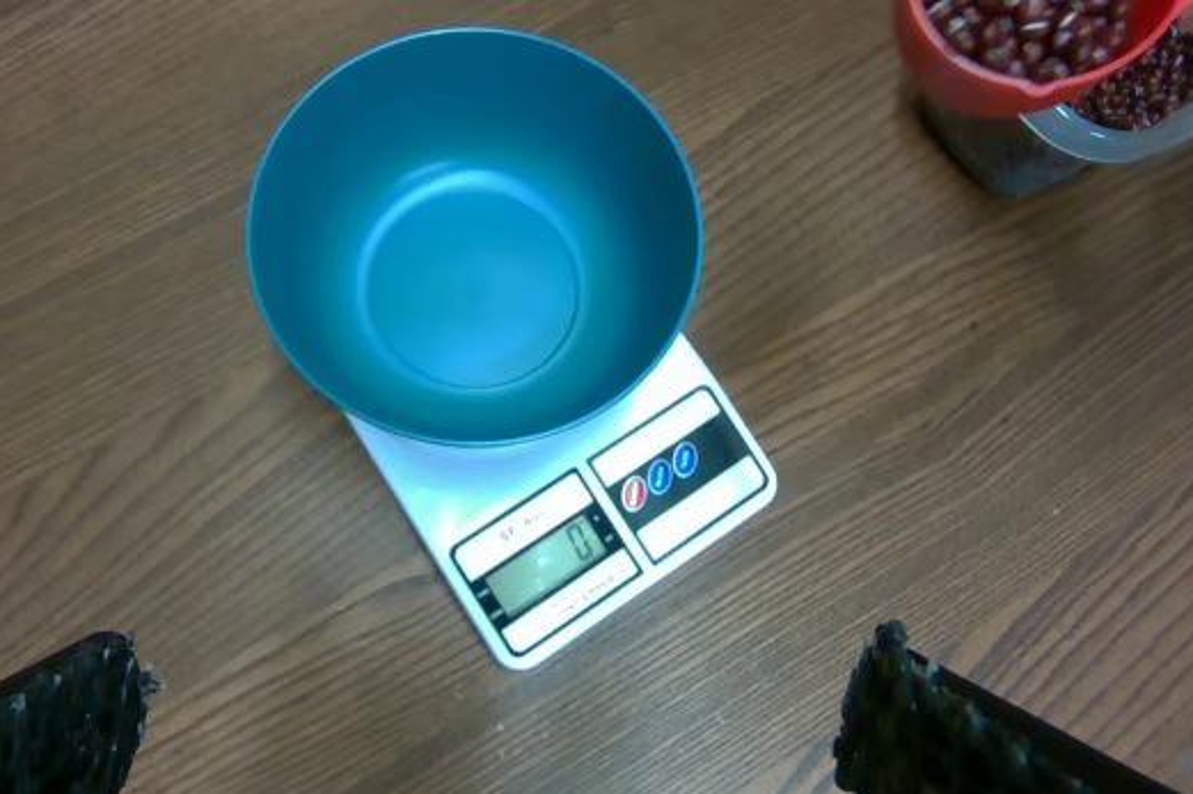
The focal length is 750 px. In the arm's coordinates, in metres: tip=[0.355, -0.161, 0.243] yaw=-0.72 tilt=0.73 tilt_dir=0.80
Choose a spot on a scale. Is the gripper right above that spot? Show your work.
Scale: pixel (562, 518)
Going straight down, the gripper lands at: (480, 639)
Error right in the picture ≈ 0.035 m
Error up in the picture ≈ 0.052 m
Picture right, in the arm's axes = (cos(yaw), sin(yaw)) = (cos(-0.72), sin(-0.72)) = (0.752, -0.659)
Picture up, in the arm's axes = (-sin(yaw), cos(yaw)) = (0.659, 0.752)
Move = error right × picture right + error up × picture up = 0.035 × (0.752, -0.659) + 0.052 × (0.659, 0.752) = (0.061, 0.016) m
Goal = tip + move = (0.355, -0.161) + (0.061, 0.016) = (0.416, -0.145) m
Distance to move = √(0.061² + 0.016²) = 0.063 m
Lined up (within 0.02 m)? 0.063 ≥ 0.02, so no
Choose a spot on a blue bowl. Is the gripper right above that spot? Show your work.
Blue bowl: pixel (475, 209)
Going straight down, the gripper lands at: (480, 639)
Error right in the picture ≈ -0.006 m
Error up in the picture ≈ 0.190 m
Picture right, in the arm's axes = (cos(yaw), sin(yaw)) = (cos(-0.72), sin(-0.72)) = (0.752, -0.659)
Picture up, in the arm's axes = (-sin(yaw), cos(yaw)) = (0.659, 0.752)
Move = error right × picture right + error up × picture up = -0.006 × (0.752, -0.659) + 0.190 × (0.659, 0.752) = (0.121, 0.147) m
Goal = tip + move = (0.355, -0.161) + (0.121, 0.147) = (0.476, -0.014) m
Distance to move = √(0.121² + 0.147²) = 0.190 m
Lined up (within 0.02 m)? 0.190 ≥ 0.02, so no
